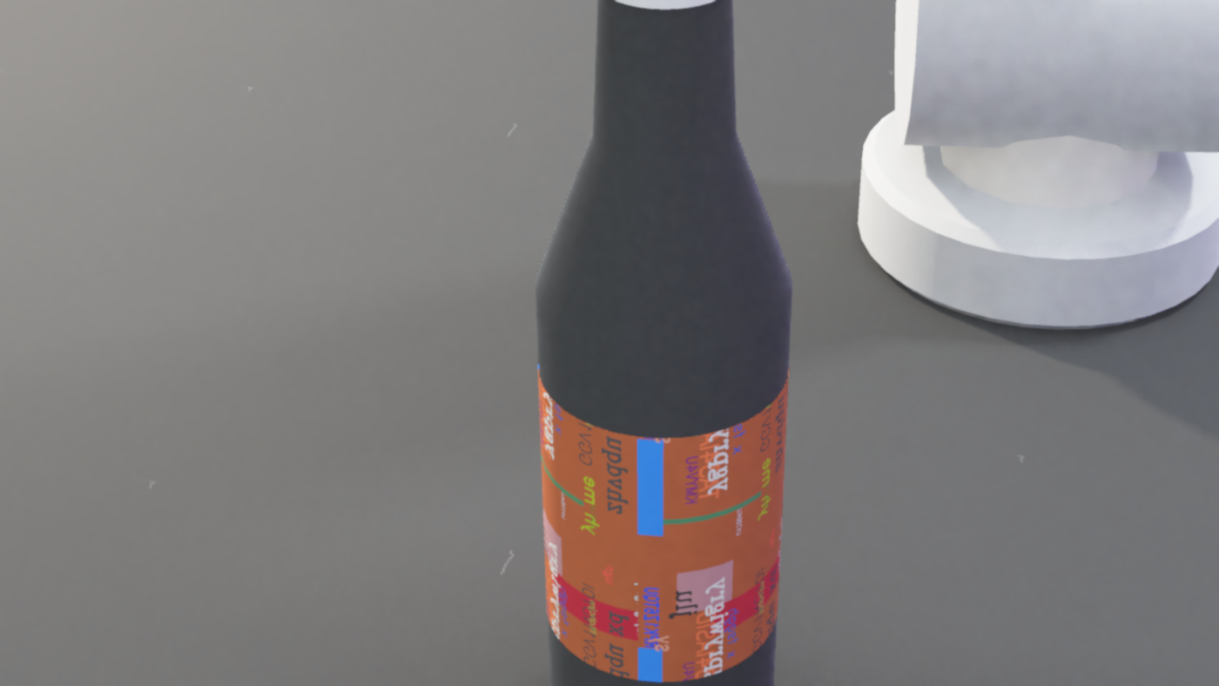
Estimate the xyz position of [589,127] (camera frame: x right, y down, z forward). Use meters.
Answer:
(-0.008, -0.088, 0.832)

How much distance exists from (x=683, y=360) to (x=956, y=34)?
25.4 cm

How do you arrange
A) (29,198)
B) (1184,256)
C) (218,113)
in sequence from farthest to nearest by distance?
(218,113), (29,198), (1184,256)

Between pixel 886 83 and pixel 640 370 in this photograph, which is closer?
pixel 640 370

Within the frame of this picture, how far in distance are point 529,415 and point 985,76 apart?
18.7 cm

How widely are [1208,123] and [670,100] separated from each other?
30.8cm

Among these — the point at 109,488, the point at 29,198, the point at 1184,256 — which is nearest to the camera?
the point at 109,488

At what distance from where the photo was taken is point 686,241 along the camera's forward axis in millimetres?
442

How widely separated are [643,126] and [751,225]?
0.036m

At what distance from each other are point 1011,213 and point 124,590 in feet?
1.059

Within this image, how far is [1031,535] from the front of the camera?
611mm

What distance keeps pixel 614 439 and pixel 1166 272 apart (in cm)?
30.4

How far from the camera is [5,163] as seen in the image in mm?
812

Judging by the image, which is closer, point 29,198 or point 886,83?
point 29,198

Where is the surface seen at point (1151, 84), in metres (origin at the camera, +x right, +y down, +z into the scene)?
(0.177, -0.085, 0.664)

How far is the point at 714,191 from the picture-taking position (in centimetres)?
44.2

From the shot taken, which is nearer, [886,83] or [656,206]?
[656,206]

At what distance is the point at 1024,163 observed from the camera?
69.8 centimetres

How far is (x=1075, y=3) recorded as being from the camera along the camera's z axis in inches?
25.76

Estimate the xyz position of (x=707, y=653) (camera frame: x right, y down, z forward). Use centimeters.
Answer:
(2.4, 7.7, 50.0)

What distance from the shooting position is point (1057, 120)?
0.678 meters

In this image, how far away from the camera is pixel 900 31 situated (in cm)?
73.1

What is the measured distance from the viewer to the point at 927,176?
2.375 ft
